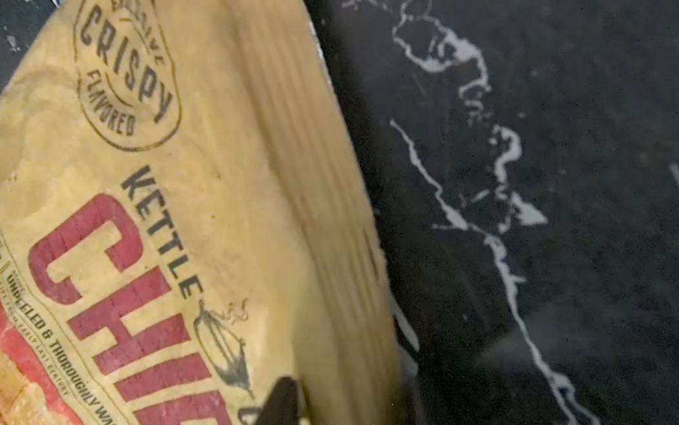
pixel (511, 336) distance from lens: 3.5 inches
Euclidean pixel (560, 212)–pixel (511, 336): 1.0 inches
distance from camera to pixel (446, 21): 3.1 inches
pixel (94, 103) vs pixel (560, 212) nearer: pixel (560, 212)
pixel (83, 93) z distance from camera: 4.8 inches
